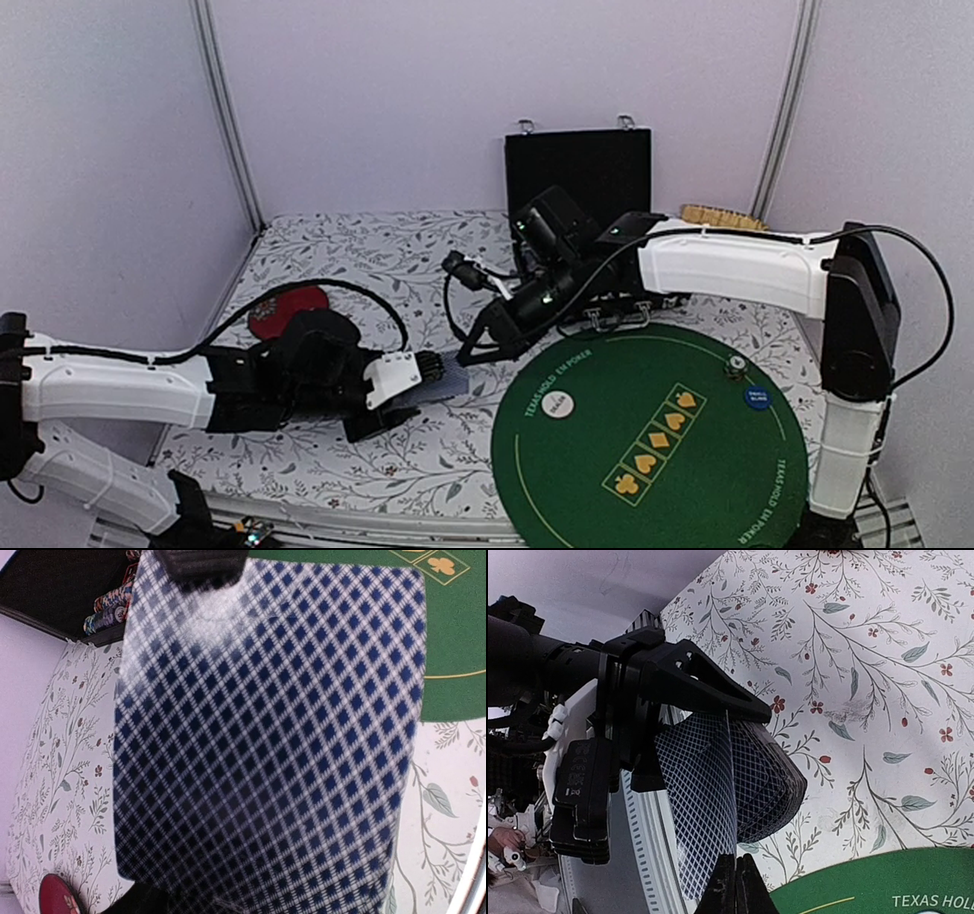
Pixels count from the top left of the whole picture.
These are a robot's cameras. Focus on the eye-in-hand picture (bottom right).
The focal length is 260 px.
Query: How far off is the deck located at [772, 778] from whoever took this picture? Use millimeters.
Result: 126 mm
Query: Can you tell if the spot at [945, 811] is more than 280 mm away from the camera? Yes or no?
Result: No
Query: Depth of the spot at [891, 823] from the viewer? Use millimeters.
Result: 188 mm
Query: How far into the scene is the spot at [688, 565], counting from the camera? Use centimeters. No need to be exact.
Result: 49 cm
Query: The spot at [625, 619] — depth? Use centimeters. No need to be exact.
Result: 56 cm
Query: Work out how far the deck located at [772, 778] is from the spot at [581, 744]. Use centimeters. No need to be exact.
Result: 9 cm
